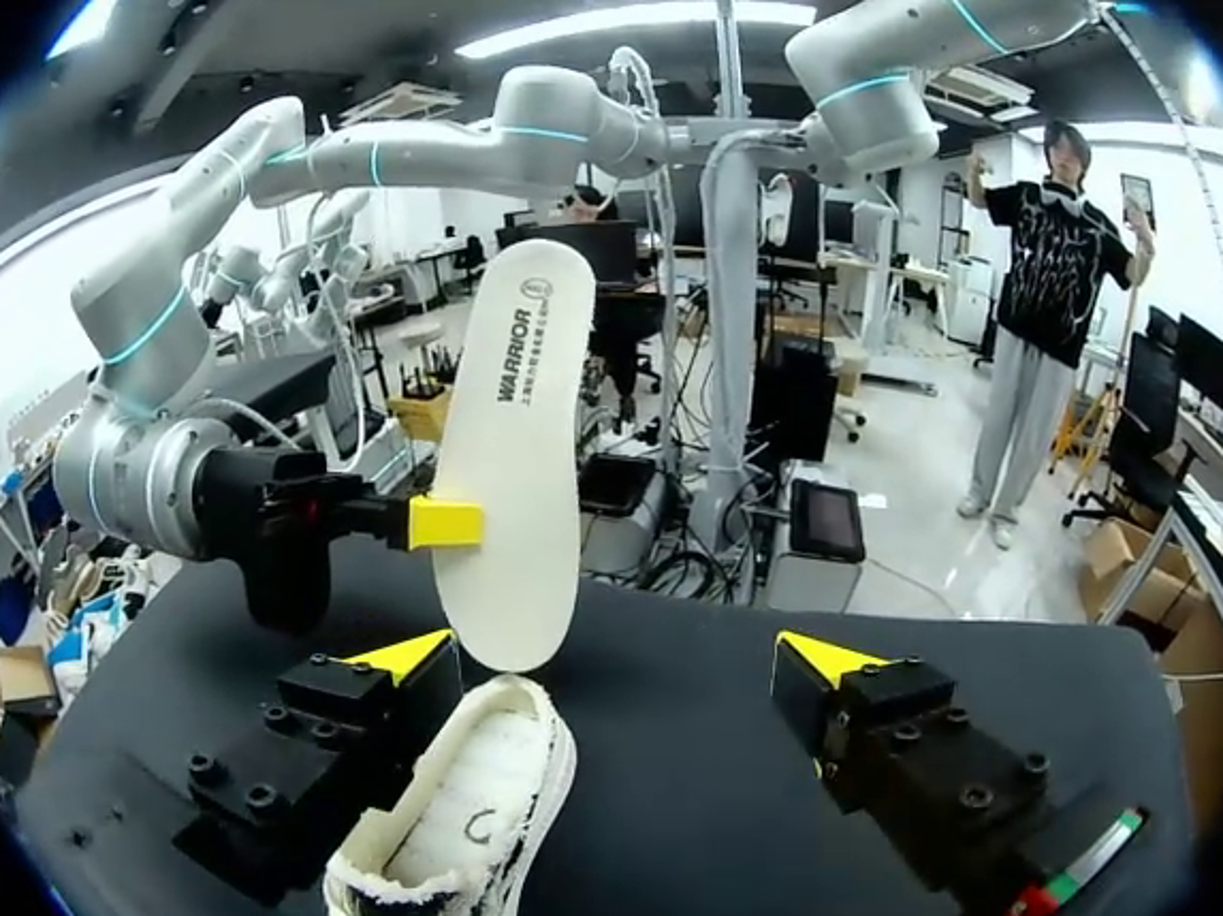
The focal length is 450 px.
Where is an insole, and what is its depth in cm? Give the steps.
Pixel: (513, 481)
Opposite edges: (440, 451), (575, 458)
Size in the image = √((575 - 440)² + (458 - 451)²) = 135 px
Physical size ≈ 7.3 cm
Distance = focal length · physical size / size in the image = 450 · 7.3 / 135 = 24.3 cm
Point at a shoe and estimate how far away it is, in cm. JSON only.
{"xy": [457, 846], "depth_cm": 18.5}
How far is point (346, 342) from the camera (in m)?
1.63
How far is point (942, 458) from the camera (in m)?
1.97
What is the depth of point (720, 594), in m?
1.15
